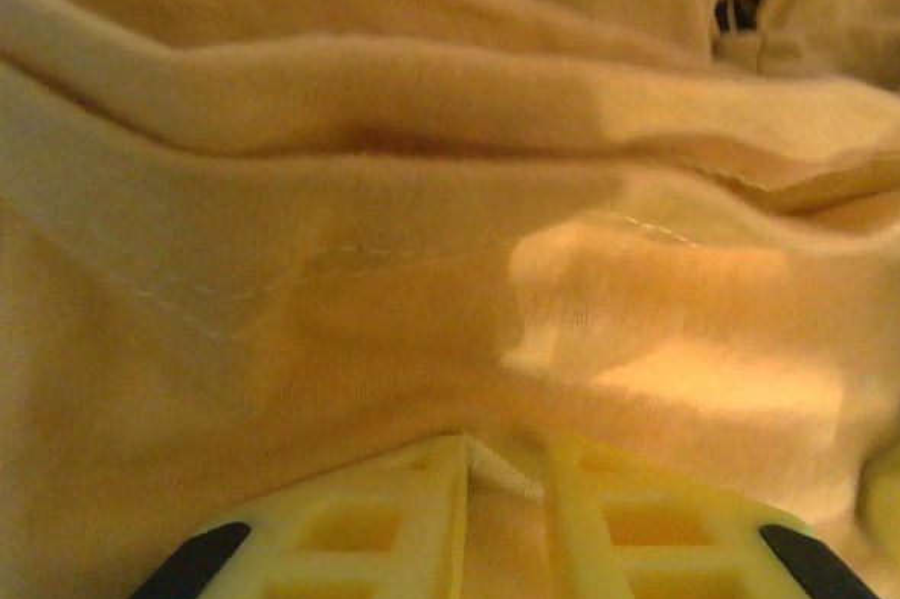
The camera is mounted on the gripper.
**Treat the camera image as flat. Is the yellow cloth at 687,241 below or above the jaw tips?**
In the camera image, the yellow cloth at 687,241 is above the jaw tips.

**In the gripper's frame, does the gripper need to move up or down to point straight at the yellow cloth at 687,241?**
Shift up.

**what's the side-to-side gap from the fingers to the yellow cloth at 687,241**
Roughly 30 millimetres to the right.

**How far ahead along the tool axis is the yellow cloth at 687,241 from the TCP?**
Roughly 20 millimetres ahead of the tips.

